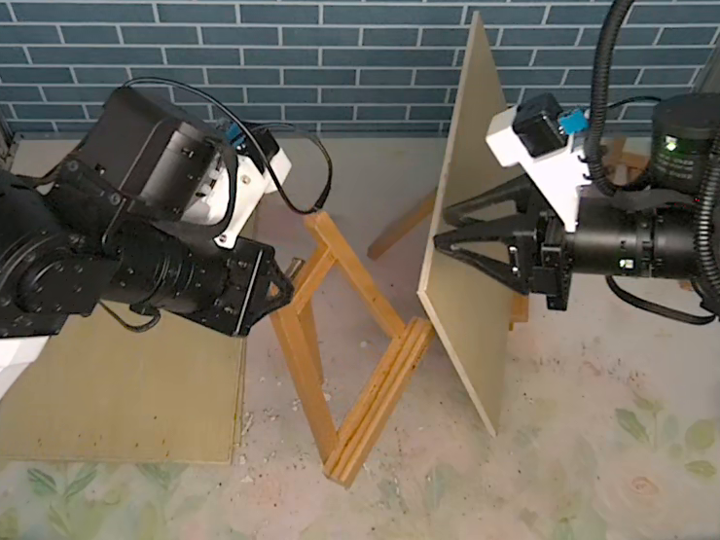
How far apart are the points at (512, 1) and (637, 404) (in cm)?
59.0
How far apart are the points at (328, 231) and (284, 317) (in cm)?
8.4
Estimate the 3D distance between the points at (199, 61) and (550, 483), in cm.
78.4
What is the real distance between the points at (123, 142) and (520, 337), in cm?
73.6
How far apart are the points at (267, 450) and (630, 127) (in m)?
0.843
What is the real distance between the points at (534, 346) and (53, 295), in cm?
77.4
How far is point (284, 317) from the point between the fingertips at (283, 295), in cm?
1.9
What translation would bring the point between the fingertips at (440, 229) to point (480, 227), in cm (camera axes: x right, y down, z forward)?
2.2, -0.3, -4.5
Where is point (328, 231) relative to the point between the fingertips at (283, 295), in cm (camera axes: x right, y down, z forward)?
3.7, -5.1, 3.4
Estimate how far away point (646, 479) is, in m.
0.873
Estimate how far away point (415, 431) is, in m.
0.908
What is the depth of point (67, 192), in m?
0.405
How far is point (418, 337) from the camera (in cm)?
74.8
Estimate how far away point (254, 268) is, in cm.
47.7
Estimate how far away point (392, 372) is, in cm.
73.1
